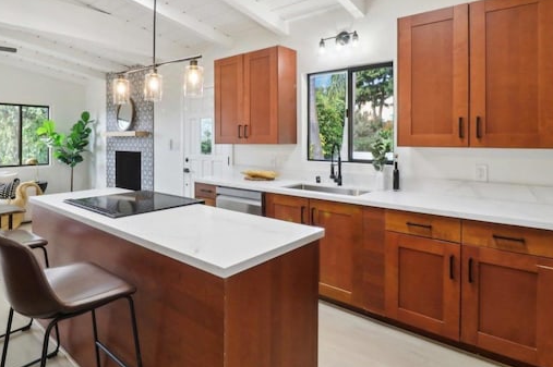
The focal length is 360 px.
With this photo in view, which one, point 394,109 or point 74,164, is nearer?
point 394,109

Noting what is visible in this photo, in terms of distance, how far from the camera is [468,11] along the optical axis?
245 cm

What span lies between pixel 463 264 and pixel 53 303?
2.21m

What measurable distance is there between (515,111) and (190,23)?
3.17 metres

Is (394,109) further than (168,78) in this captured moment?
No

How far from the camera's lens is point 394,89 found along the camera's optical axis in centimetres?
319

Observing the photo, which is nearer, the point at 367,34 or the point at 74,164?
the point at 367,34

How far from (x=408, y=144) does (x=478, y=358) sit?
145cm

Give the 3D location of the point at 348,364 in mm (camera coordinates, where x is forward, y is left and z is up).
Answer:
(2289, -428, -1094)

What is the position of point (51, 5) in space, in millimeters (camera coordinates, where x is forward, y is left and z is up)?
(3849, 2568, 2031)

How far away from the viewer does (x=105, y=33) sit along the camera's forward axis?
14.0ft

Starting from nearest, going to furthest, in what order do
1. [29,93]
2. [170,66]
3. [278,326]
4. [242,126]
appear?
[278,326], [242,126], [170,66], [29,93]

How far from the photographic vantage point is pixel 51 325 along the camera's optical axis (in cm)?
129

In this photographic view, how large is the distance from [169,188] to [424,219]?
12.7ft

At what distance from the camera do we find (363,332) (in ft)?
8.71

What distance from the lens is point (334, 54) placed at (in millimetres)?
3499

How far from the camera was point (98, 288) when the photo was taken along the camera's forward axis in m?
1.53

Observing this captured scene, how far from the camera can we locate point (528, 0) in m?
2.26

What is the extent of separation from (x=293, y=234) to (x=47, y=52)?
5.73 metres

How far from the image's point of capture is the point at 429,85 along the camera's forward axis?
265cm

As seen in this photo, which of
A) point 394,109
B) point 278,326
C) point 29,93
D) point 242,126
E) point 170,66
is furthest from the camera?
point 29,93

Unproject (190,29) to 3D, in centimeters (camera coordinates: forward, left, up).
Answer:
(393, 98, 173)

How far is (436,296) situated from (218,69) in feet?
9.88
